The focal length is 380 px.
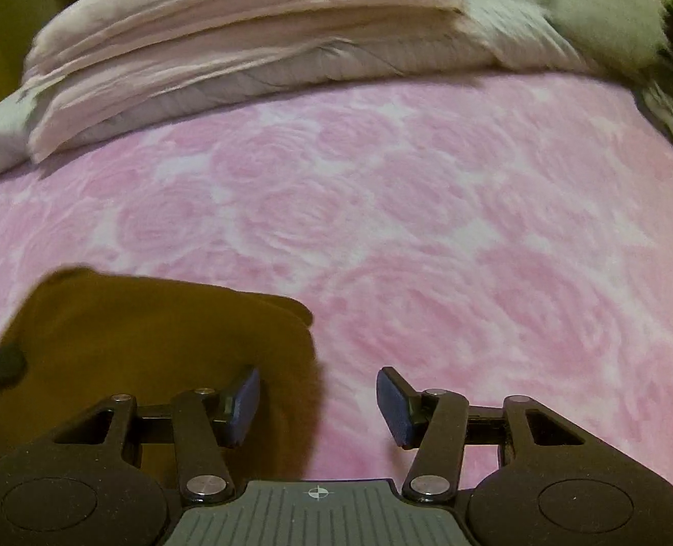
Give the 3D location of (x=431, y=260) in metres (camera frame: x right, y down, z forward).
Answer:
(0.062, -0.009, 0.249)

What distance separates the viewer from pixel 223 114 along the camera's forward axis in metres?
0.470

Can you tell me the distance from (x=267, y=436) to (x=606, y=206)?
321mm

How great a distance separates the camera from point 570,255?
23.8 cm

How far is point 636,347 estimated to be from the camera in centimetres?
17.8

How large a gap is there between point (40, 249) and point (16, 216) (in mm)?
156

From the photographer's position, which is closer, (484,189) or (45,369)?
(45,369)

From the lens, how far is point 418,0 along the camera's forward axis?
46.6 cm

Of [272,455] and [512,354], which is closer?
[272,455]

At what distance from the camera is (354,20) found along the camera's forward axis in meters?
0.493

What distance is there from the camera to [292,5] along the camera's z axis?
1.533 ft

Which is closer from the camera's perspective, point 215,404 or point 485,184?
point 215,404

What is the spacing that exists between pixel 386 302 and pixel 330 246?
0.212 feet

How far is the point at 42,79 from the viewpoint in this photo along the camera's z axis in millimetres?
458

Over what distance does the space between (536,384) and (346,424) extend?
102 mm

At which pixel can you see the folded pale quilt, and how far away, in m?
[242, 29], 0.485 m

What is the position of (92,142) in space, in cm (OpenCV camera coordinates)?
(-41.4, -23.0, 53.4)

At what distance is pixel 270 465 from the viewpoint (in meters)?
0.141
